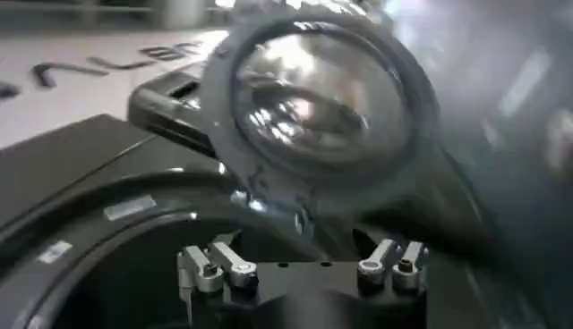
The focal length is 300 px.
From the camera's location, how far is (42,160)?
1.592ft

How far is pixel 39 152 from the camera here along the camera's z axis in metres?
0.50

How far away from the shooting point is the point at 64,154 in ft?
1.69

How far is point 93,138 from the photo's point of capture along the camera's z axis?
58.1cm

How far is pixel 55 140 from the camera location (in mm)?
539

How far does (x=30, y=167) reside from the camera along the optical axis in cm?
46.3

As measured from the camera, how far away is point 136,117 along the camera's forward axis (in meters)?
0.71

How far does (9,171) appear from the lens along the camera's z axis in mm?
443

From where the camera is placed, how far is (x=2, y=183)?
420 mm
